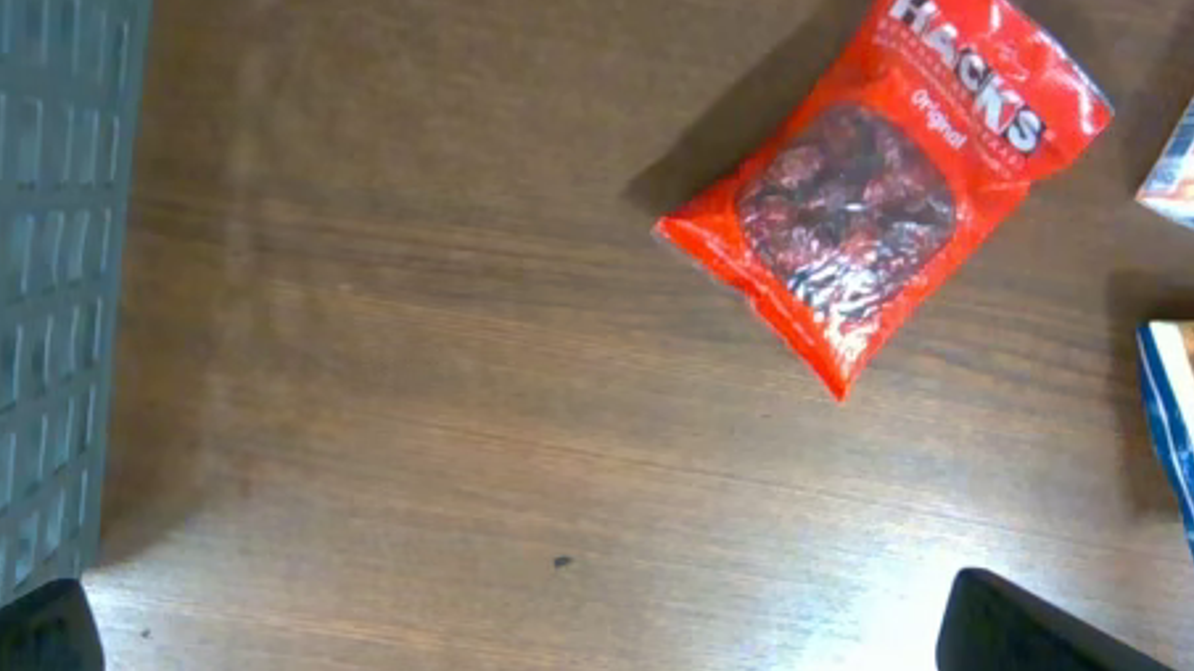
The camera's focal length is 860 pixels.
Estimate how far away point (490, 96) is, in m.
0.380
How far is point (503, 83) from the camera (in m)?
0.380
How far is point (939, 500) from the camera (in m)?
0.401
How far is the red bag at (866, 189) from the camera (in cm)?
34.7
